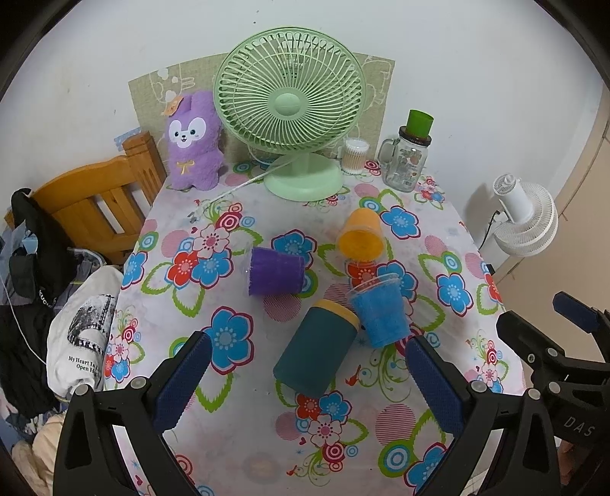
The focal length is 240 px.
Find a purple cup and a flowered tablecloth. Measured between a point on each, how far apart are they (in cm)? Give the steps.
Purple cup: pixel (275, 272), depth ~ 29.8 cm
Flowered tablecloth: pixel (229, 439), depth ~ 22.2 cm
Difference across the image ~ 21.6 cm
Depth difference = 29.8 - 22.2 = 7.6 cm
Distance = sqrt(difference across the image**2 + depth difference**2) = sqrt(21.6**2 + 7.6**2) = 22.9 cm
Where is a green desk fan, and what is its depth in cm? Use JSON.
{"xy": [292, 114], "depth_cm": 27.2}
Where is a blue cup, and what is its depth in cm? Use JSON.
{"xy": [379, 313], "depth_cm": 27.8}
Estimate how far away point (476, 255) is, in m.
0.403
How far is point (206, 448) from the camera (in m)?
0.210
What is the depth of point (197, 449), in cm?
20.7
